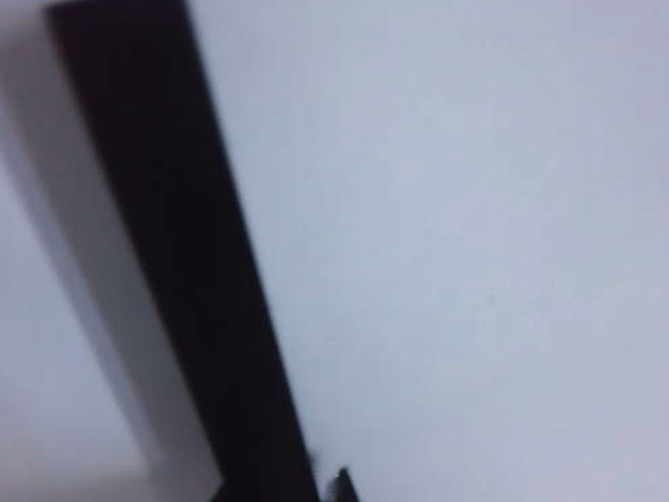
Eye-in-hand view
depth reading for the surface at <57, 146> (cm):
8.1
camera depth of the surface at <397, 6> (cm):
7.7
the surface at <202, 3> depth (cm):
7.6
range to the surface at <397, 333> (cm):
10.2
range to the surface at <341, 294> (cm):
9.6
